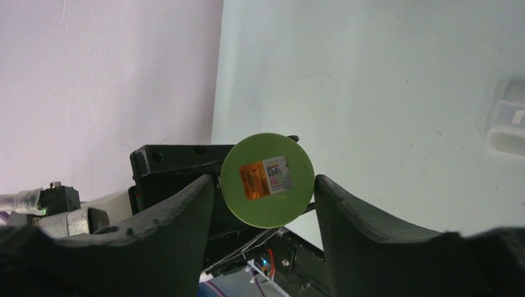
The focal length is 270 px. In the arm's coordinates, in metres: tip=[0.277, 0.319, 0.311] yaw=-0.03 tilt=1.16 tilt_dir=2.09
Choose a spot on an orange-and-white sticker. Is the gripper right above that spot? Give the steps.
Orange-and-white sticker: at (265, 176)
Spot straight below the gripper: (263, 180)
Gap right in the image ≈ 0.010 m
Gap up in the image ≈ 0.003 m
Image right, in the arm's axes = (cos(yaw), sin(yaw)) = (cos(-0.03), sin(-0.03)) = (1.000, -0.030)
Image up, in the arm's axes = (-sin(yaw), cos(yaw)) = (0.030, 1.000)
Move = gap right × image right + gap up × image up = 0.010 × (1.000, -0.030) + 0.003 × (0.030, 1.000) = (0.010, 0.003) m
Goal = tip + move = (0.277, 0.319) + (0.010, 0.003) = (0.287, 0.322) m
Length of the move = √(0.010² + 0.003²) = 0.010 m
Lined up (within 0.02 m)? 0.010 < 0.02, so yes
